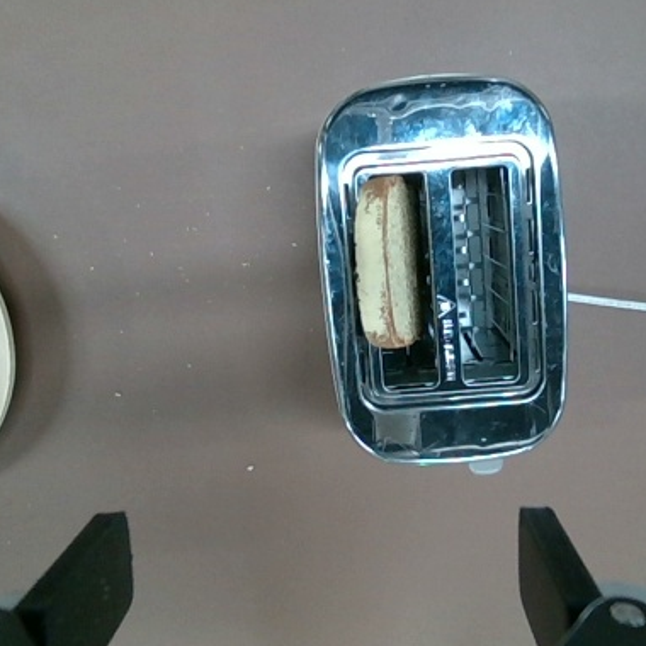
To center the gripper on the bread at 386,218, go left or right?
right
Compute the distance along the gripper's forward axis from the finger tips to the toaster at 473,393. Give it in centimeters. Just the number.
25.9
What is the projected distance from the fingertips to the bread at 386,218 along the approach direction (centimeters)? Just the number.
23.8
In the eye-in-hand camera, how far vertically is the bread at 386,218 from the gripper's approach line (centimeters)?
7.0 up
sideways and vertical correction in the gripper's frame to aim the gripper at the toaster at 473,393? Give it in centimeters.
8.1 right / 4.3 down
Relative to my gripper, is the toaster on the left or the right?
right
